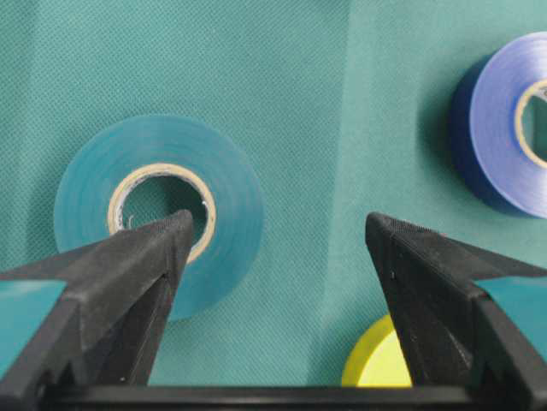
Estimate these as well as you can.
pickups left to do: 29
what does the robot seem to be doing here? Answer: picking up or sorting tape rolls
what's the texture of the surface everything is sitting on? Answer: it has a fine, woven-looking texture with tiny dots all over.
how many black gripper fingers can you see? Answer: there are two black gripper fingers.
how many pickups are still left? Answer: there are 29 pickups left.
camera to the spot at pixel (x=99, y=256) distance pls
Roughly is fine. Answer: 12 centimeters
